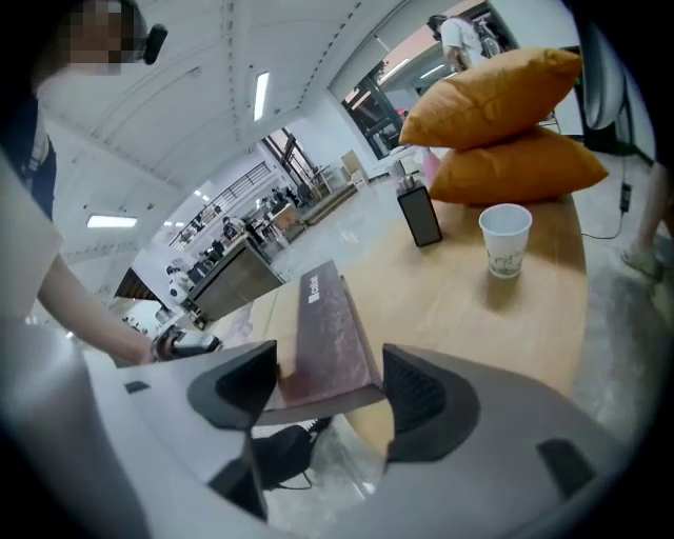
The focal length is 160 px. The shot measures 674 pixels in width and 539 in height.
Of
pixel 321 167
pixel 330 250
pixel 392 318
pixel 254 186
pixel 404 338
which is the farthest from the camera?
pixel 254 186

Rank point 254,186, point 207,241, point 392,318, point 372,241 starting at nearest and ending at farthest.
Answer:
point 392,318, point 372,241, point 207,241, point 254,186

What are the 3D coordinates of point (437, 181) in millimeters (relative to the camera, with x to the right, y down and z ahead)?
(249, -205, 296)

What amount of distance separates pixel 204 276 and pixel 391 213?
6.555 feet

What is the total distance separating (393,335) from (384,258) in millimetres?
211

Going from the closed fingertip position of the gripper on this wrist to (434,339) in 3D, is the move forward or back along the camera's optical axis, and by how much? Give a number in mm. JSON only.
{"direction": "forward", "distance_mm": 76}

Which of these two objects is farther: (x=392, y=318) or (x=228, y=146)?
(x=228, y=146)

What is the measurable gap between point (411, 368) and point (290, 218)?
3.984 m

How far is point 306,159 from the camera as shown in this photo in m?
4.583

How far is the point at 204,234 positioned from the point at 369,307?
6.788 meters

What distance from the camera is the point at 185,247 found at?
466.2 centimetres

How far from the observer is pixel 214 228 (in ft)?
16.732

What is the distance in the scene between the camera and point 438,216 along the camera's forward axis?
14.22 inches

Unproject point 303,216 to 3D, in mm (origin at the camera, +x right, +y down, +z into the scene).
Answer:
(-685, -1446, 4070)

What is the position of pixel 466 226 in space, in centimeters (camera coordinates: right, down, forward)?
(29.7, -9.5, 27.6)

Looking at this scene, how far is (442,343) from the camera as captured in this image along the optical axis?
0.172 meters

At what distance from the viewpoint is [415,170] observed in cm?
222.6

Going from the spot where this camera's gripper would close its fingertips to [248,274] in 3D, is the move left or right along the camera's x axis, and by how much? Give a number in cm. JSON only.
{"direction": "left", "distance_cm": 77.2}

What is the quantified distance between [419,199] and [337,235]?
6.498 feet

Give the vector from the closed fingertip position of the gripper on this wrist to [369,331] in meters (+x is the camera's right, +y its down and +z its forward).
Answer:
(0.077, 0.054, 0.158)

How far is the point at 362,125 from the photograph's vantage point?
9.435ft

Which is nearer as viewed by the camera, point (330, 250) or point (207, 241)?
point (330, 250)

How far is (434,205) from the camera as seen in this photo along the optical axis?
0.409 metres

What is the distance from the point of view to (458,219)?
30.5cm

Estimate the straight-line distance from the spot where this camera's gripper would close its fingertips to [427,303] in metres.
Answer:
0.206

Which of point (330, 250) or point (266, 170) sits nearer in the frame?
point (330, 250)

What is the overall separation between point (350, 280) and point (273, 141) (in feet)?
22.926
